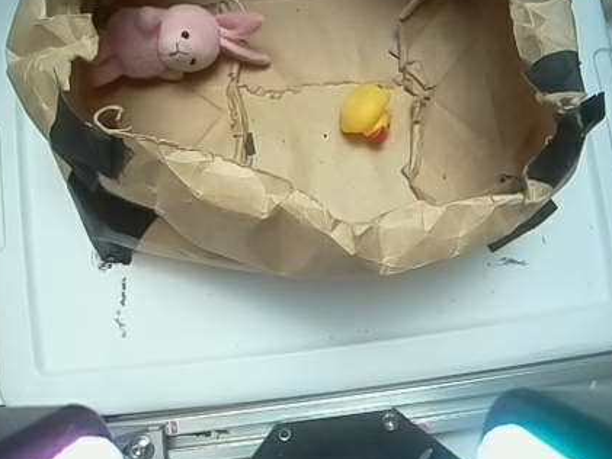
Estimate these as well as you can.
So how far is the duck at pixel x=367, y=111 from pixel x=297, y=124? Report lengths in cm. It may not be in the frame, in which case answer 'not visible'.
I'd say 4.4 centimetres.

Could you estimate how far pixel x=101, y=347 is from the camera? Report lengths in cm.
That's 28.0 centimetres.

